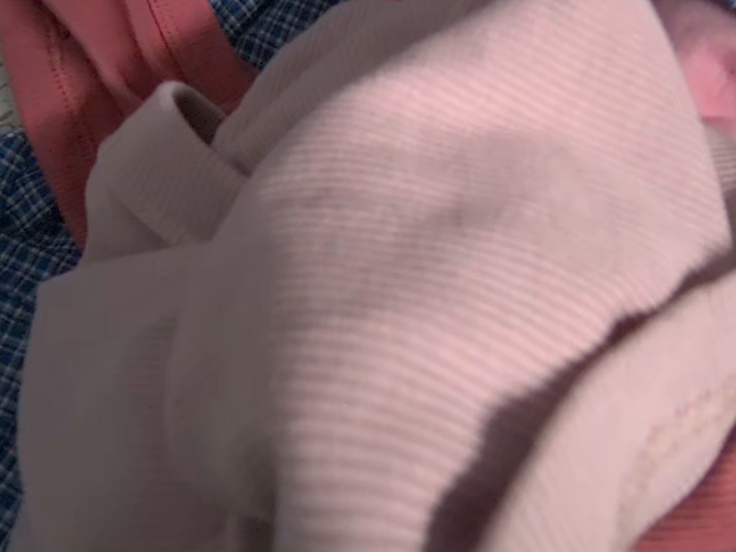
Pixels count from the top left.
**Can you tell if the spot at 632,58 is closer to the camera than the spot at 347,542? (Y/N)**
N

**How far back from the lens is the spot at 603,96?**
Approximately 9.0 cm.

**What is the depth value of the spot at 20,87?**
18.7 cm, roughly.

**For this image, determine the depth of the spot at 4,418.**
18.4 cm, roughly.

**Report the depth value at the spot at 546,66.**
It's roughly 8.8 cm from the lens.

**Is the spot at 734,483 less than 5 cm from the camera? (Y/N)**
N

